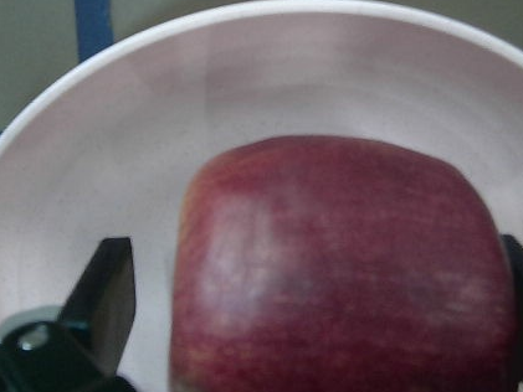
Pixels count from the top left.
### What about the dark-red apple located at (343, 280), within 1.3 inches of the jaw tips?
no

